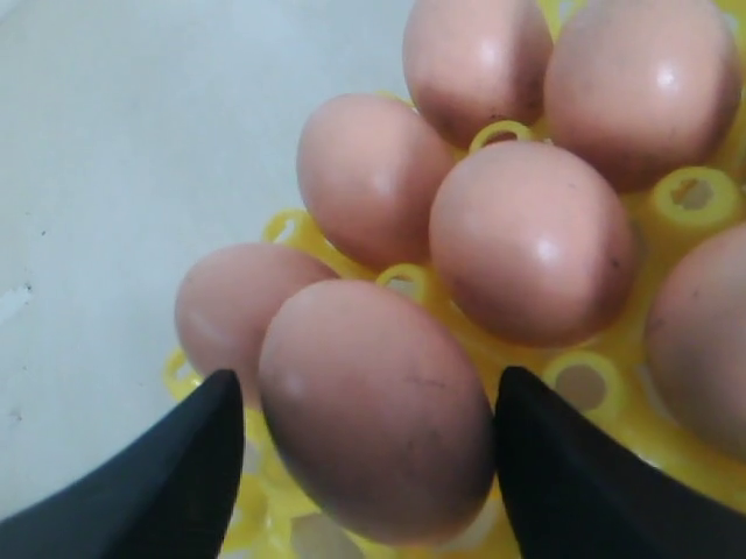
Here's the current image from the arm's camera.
fingertip centering move for the matte brown egg at (234, 290) (cm; positive means right and down): -3.2, -1.6
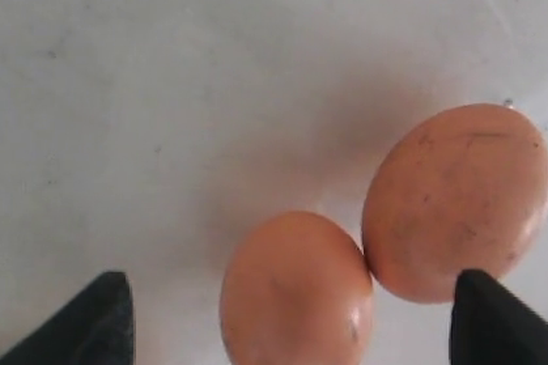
fingertip centering move for the brown egg at (458, 194) (cm; positive means right and down): 3.7, -0.9
